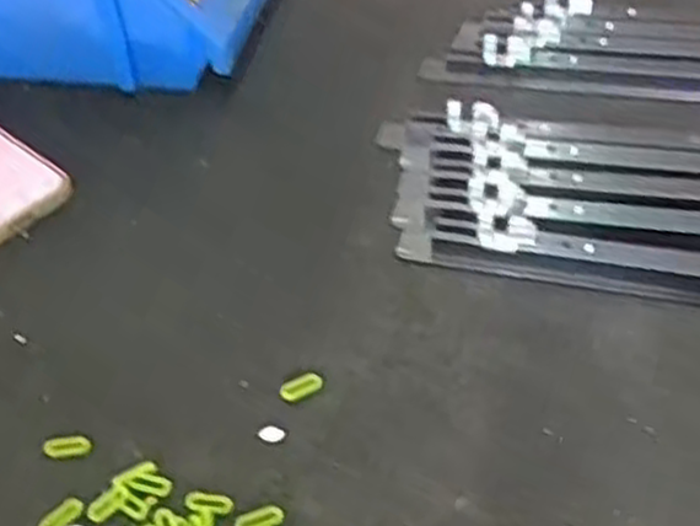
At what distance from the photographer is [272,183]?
0.54 meters

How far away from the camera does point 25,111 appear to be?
596mm

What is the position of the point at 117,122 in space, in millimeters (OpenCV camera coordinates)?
(-151, -91, 590)

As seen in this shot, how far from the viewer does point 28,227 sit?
1.733 feet

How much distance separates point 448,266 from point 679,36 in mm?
234

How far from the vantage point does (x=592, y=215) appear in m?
0.48

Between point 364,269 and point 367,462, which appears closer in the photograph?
point 367,462

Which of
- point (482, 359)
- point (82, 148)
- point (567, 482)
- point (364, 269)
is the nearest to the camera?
point (567, 482)

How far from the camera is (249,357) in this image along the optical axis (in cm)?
45.3

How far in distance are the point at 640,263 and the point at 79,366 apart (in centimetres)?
28.2

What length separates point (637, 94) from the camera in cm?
56.6

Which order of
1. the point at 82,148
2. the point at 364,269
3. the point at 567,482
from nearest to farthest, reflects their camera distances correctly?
the point at 567,482 → the point at 364,269 → the point at 82,148

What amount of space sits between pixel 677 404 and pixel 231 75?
1.099 feet

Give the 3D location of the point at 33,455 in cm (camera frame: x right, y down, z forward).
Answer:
(-14.6, 8.8, 42.4)

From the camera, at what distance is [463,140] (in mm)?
530

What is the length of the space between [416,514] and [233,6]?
363mm

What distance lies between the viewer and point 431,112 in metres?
0.55

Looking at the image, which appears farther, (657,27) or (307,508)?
(657,27)

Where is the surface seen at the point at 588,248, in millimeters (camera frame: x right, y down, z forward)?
(119, -7, 465)

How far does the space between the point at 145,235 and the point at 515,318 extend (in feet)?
0.70

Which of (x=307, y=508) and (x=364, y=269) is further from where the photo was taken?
(x=364, y=269)

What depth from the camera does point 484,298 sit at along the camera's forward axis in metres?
0.46

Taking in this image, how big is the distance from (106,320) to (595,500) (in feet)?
0.85
